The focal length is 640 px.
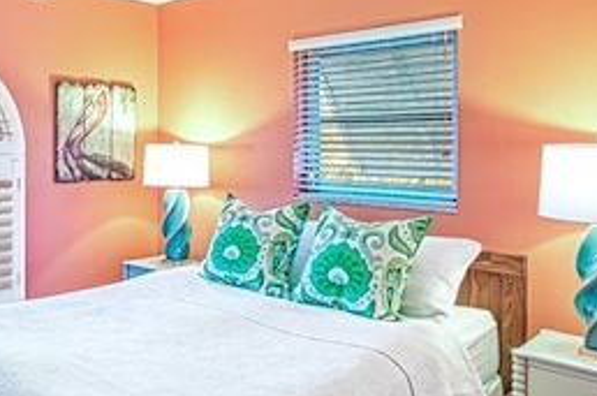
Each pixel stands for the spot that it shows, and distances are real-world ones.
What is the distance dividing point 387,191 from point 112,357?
199 centimetres

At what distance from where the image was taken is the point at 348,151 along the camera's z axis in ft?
12.5

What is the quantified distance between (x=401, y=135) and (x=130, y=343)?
6.39 ft

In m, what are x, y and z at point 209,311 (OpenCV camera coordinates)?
(-0.39, 0.48, 2.73)

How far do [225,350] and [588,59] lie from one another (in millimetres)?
1965

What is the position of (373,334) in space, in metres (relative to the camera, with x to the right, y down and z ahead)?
(0.23, 0.48, 2.49)

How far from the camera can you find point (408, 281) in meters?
2.93

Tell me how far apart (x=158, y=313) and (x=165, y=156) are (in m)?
1.60

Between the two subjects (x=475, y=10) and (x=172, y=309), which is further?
(x=475, y=10)

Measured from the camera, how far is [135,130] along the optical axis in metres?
4.42

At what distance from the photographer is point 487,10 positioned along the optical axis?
129 inches

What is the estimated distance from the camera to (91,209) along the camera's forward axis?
13.6ft

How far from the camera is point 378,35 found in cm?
355

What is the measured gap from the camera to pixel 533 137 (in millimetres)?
3213

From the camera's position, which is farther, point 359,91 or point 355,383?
point 359,91

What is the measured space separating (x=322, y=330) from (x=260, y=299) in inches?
19.0

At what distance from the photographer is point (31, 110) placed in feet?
12.2

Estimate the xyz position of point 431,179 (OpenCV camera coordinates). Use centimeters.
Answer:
(62, -11, 353)

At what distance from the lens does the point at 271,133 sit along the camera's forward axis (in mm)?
4032

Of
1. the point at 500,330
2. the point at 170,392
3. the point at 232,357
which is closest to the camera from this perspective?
the point at 170,392

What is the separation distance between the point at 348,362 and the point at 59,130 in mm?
2542

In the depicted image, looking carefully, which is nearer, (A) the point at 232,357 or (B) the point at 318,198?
(A) the point at 232,357

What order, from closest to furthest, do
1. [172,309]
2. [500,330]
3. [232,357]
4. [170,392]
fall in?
[170,392] < [232,357] < [172,309] < [500,330]
